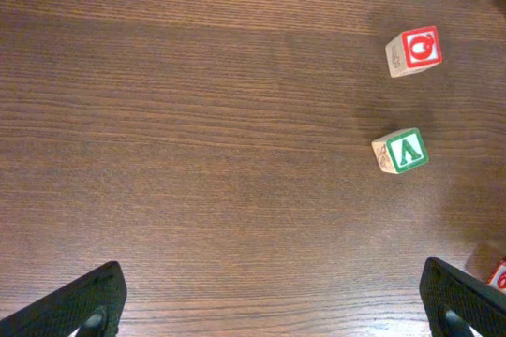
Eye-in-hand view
Where's the block @ (412, 51) relative to you, gripper frame, all three ways? I need it in meters. Positive means right and down and forward.

[+0.111, -0.051, +0.189]

